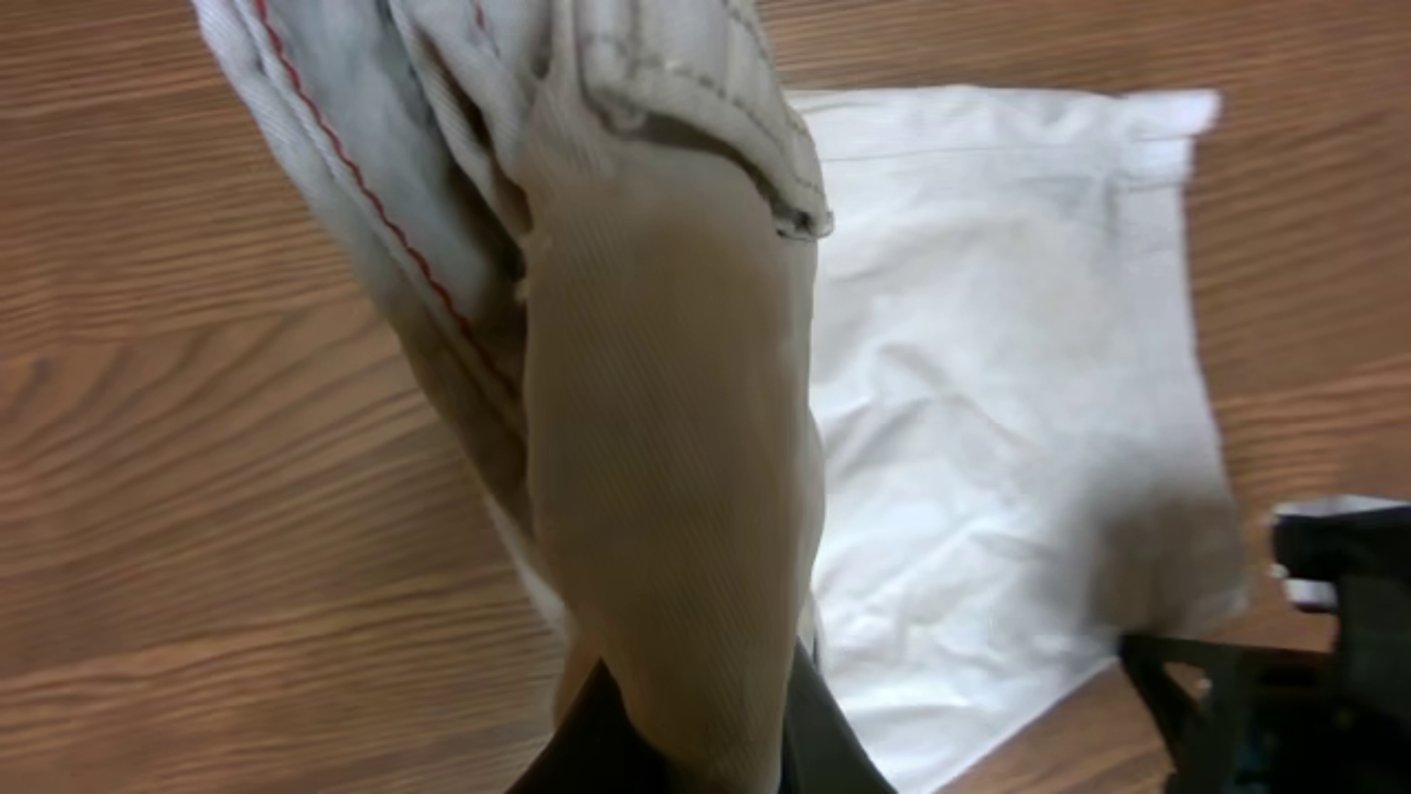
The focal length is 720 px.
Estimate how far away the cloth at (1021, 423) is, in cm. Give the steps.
True size: about 29.3 cm
Opposite edges: (1008, 91), (1034, 715)
Size in pixels = sqrt((1034 - 1008)^2 + (715 - 91)^2) = 625 px
Distance from the camera = focal length * true size / size in pixels = 720 * 29.3 / 625 = 33.8 cm
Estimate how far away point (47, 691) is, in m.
0.289
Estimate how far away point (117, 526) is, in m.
0.287
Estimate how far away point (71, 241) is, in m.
0.276
